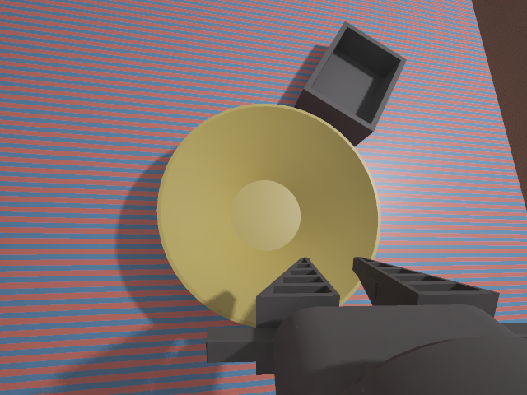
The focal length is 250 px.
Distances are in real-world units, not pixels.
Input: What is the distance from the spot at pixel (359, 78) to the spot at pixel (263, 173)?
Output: 6 inches
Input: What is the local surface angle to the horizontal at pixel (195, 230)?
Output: 41 deg
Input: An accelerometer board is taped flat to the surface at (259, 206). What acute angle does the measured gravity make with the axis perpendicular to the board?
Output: 0 deg
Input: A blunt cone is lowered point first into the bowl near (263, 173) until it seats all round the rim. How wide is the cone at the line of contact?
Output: 6 inches
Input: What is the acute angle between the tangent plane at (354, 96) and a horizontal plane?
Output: 0 deg
